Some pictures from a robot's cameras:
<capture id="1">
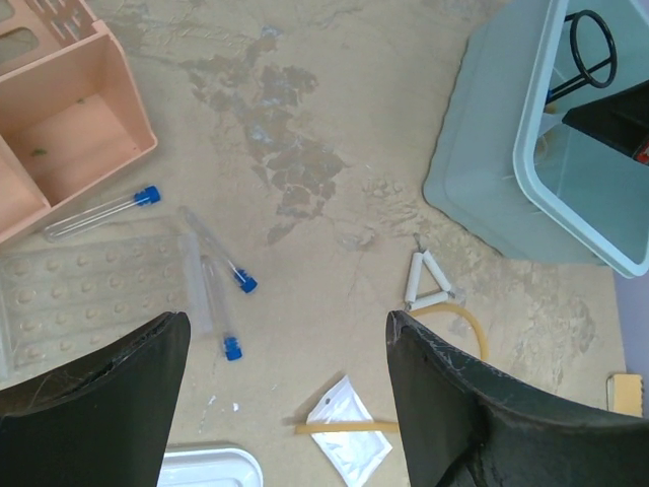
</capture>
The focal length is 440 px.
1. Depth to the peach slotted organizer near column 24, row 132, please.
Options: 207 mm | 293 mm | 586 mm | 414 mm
293 mm
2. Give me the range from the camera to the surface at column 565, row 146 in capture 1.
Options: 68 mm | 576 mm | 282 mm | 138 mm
576 mm
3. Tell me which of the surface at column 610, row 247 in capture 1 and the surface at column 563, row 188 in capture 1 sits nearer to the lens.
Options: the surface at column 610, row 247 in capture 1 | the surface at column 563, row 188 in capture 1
the surface at column 610, row 247 in capture 1
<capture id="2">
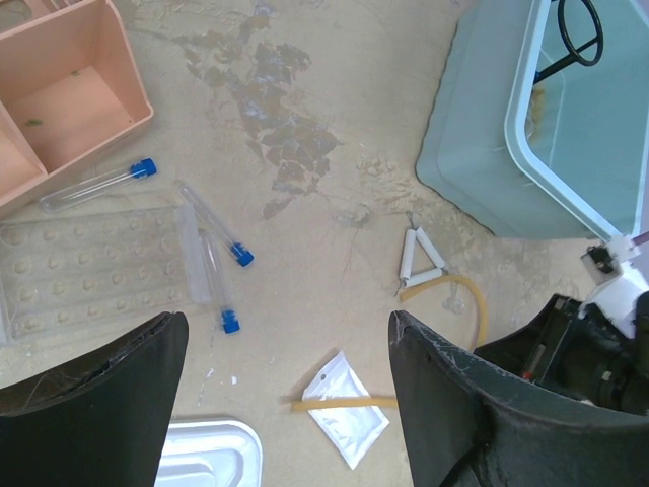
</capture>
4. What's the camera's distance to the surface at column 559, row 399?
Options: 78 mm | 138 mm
78 mm
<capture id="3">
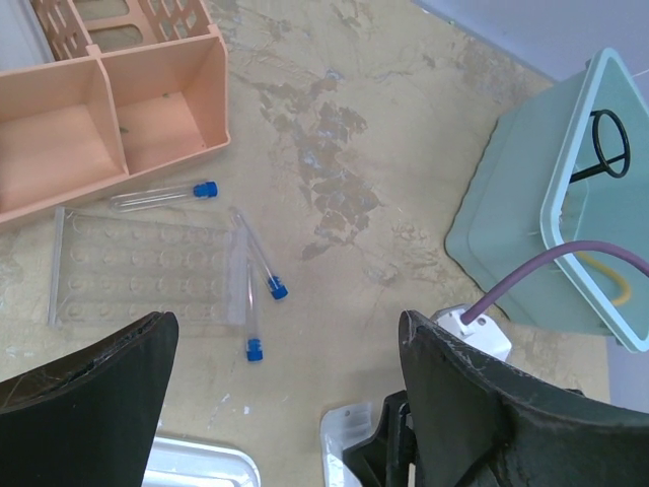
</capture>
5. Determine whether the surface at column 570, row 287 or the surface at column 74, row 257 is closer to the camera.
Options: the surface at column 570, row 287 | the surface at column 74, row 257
the surface at column 74, row 257
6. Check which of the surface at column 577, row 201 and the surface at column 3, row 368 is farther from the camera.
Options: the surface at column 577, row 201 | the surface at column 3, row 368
the surface at column 577, row 201
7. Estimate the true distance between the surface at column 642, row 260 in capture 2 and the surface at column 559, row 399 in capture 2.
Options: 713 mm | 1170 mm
713 mm
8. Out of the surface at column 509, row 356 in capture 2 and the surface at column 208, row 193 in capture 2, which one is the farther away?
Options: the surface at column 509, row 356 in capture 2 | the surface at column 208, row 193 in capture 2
the surface at column 509, row 356 in capture 2
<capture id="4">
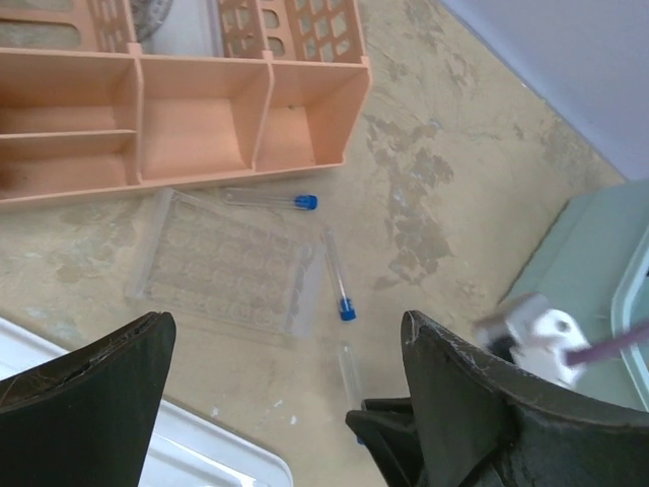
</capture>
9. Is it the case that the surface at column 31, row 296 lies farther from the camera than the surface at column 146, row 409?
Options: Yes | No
Yes
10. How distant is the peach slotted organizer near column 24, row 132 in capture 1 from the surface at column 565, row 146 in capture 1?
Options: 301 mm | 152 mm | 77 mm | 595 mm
595 mm
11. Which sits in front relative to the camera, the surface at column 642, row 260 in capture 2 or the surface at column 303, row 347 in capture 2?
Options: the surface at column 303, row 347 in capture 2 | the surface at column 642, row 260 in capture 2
the surface at column 303, row 347 in capture 2
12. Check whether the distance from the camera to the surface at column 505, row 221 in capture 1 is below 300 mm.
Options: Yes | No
No
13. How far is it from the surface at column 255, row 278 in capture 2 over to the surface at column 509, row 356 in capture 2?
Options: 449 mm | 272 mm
272 mm
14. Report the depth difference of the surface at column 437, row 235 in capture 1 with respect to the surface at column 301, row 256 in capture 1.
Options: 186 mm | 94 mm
94 mm
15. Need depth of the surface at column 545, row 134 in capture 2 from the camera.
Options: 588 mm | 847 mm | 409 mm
588 mm
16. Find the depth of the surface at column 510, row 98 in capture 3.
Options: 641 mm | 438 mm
641 mm
